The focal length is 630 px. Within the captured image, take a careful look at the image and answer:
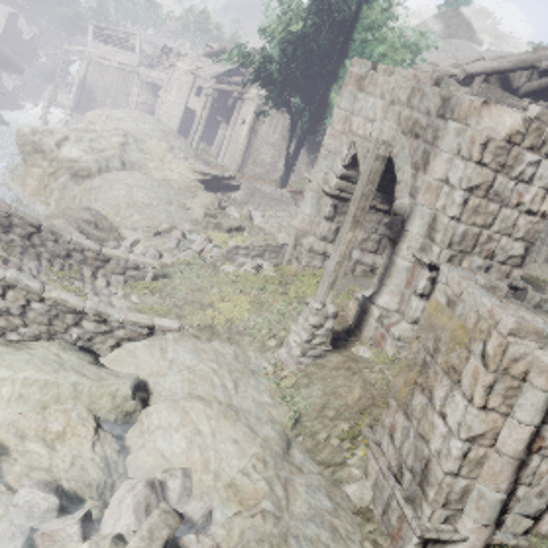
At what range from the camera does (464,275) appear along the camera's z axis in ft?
29.0

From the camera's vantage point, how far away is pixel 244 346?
46.6 ft

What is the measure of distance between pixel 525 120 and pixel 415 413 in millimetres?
7058

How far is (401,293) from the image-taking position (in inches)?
548

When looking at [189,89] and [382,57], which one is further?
[189,89]

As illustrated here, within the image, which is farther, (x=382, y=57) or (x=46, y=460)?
(x=382, y=57)

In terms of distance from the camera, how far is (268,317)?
15421mm

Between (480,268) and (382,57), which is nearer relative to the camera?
(480,268)

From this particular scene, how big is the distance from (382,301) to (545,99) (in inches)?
751

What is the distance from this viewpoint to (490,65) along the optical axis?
24454 mm

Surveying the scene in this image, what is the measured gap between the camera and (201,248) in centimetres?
1993

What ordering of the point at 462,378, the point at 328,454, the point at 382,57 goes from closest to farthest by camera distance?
the point at 462,378
the point at 328,454
the point at 382,57

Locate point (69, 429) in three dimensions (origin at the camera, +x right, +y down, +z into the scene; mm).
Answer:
(-2986, 2355, 10146)

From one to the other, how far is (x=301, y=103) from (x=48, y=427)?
2784 cm

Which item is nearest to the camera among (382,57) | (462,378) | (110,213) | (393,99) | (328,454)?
(462,378)

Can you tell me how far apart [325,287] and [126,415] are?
446 centimetres

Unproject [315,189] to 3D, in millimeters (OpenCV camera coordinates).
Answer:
(1354, -2507, 18685)

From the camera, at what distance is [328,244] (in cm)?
1862

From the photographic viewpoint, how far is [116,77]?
68936mm

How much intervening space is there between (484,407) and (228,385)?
5.59 m

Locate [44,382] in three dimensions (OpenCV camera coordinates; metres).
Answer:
(-3.54, 1.72, 10.74)

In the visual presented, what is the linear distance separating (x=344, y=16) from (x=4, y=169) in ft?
60.7

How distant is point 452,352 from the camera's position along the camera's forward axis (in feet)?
27.3
